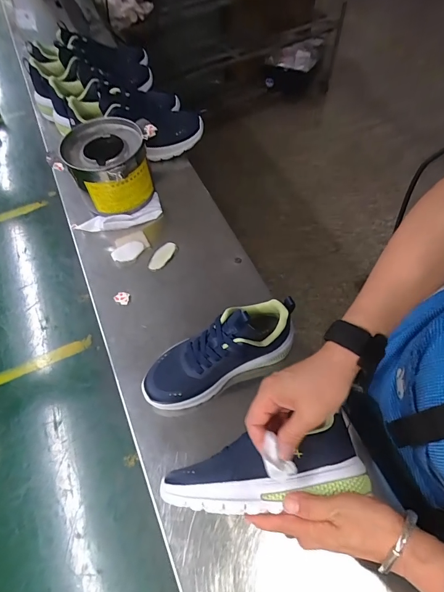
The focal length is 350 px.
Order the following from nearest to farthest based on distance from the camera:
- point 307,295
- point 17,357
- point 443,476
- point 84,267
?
point 443,476 → point 17,357 → point 84,267 → point 307,295

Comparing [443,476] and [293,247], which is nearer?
[443,476]

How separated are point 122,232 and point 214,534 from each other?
0.483m

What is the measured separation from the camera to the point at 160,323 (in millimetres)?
546

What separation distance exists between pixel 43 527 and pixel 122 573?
0.376 ft

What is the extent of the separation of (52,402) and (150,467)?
185mm

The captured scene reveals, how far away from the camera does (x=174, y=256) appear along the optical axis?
606 mm

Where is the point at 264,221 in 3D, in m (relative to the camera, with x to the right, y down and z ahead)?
(0.181, -0.318, 1.510)

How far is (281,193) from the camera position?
1669mm

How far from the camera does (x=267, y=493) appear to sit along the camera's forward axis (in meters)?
0.345

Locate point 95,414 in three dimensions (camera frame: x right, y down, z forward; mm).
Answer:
(-182, 169, 505)

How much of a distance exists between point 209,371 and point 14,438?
299mm

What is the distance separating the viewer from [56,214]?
69.7 centimetres

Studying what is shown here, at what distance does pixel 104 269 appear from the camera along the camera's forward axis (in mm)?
596

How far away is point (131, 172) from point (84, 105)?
0.691 feet

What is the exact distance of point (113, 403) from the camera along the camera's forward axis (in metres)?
0.510

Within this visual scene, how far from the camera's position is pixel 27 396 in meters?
0.520

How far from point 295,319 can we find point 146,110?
0.829 meters

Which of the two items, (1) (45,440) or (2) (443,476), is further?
(1) (45,440)

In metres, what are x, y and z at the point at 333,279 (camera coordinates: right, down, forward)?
(0.436, -0.064, 1.373)

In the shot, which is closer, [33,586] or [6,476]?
[33,586]

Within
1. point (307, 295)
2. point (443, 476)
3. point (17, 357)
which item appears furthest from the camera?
point (307, 295)

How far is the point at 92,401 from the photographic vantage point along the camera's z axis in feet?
1.681
